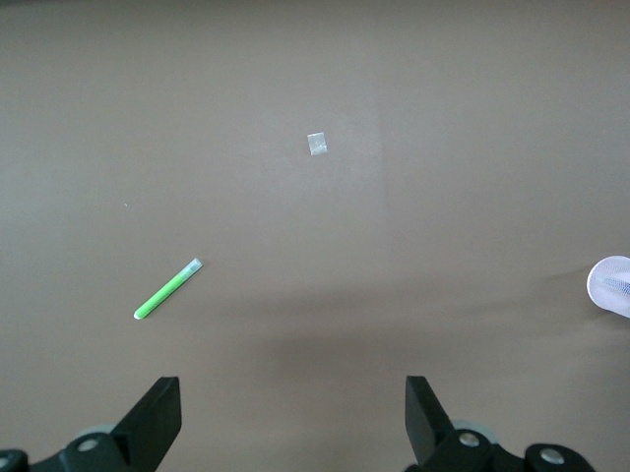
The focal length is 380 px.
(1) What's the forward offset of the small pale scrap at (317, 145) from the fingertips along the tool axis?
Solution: 411 mm from the fingertips.
